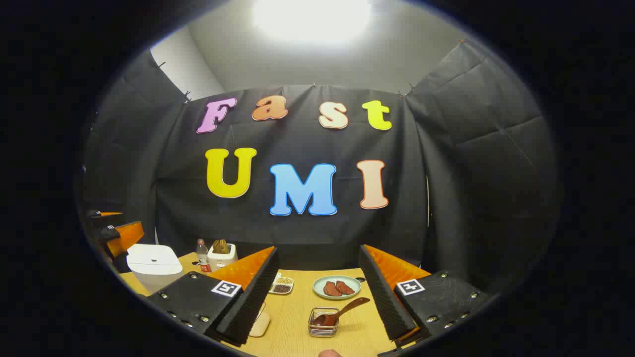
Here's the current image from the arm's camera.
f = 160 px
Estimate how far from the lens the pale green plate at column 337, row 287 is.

50.9 cm

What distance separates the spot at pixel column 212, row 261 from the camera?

47.7 cm

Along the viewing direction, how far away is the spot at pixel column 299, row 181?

84.5 cm

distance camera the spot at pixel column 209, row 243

72.7 cm

